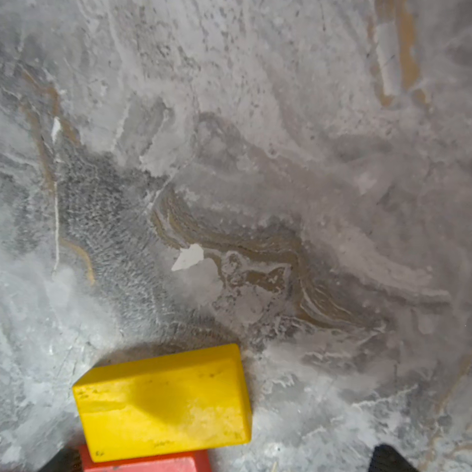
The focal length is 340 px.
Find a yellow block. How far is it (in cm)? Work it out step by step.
Position in the image: (169, 403)
Edges: (81, 421), (246, 392)
Size in pixels = sqrt((246 - 81)^2 + (421 - 392)^2) = 168 px
Physical size ≈ 5.8 cm
Depth = focal length * physical size / size in pixels = 340 * 5.8 / 168 = 11.7 cm
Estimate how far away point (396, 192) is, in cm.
10.6
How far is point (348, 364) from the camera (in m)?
0.118
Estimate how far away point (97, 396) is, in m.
0.115
